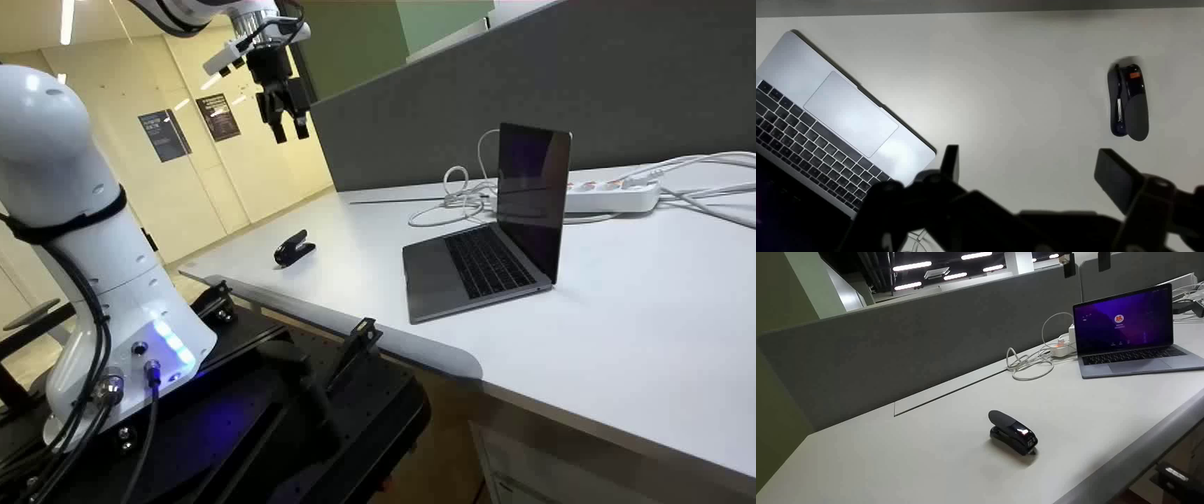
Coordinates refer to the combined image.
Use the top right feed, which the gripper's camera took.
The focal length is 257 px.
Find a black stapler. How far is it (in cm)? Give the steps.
Pixel: (1135, 99)
Edges: (1125, 57), (1130, 137)
Size in pixels = √((1130 - 1125)² + (137 - 57)²) = 80 px
Physical size ≈ 13.7 cm
Distance from the camera = focal length · physical size / size in pixels = 257 · 13.7 / 80 = 44.0 cm
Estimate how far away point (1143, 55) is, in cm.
44.2
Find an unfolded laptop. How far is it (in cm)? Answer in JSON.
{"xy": [840, 120], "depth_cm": 43.5}
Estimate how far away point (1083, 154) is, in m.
0.49
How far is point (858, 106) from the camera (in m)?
0.43
